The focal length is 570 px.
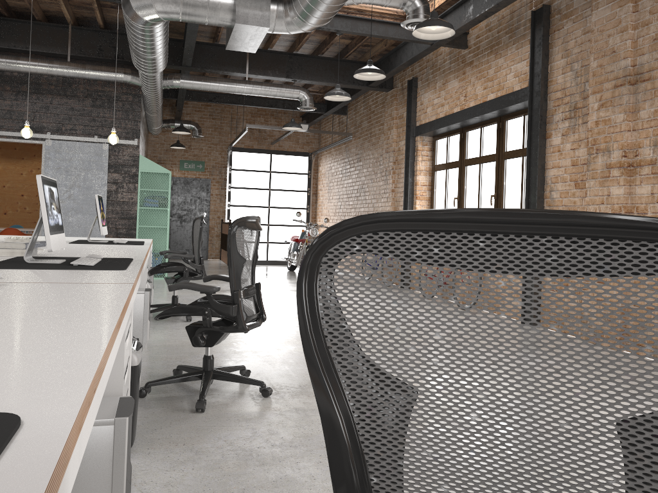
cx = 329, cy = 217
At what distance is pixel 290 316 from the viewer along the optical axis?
6331 millimetres

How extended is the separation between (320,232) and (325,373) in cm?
1425

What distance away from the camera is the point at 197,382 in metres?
3.65

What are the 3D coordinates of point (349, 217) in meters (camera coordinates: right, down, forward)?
(0.47, -0.01, 12.71)

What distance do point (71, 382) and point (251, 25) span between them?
493 cm

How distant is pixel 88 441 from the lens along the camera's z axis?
167 centimetres

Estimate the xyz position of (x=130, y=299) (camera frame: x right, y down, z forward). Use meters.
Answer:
(-0.76, 0.31, 2.16)

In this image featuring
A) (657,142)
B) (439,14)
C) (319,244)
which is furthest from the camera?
(439,14)

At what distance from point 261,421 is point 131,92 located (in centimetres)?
780

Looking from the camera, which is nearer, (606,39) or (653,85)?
(653,85)

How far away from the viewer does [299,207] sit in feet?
50.8

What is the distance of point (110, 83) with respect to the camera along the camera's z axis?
940cm

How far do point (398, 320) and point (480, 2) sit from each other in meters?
6.80

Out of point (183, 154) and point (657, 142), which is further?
point (183, 154)

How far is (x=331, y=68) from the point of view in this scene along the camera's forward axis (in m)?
10.2

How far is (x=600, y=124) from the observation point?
214 inches

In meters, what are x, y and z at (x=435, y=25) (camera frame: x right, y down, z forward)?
(0.87, -1.57, 4.65)

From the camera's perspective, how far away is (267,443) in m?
2.70

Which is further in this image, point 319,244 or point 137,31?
point 137,31

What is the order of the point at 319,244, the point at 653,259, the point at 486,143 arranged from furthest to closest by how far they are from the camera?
1. the point at 486,143
2. the point at 319,244
3. the point at 653,259

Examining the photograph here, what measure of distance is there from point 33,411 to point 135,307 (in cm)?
393

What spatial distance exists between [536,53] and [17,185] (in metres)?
12.1

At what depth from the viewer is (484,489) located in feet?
2.40
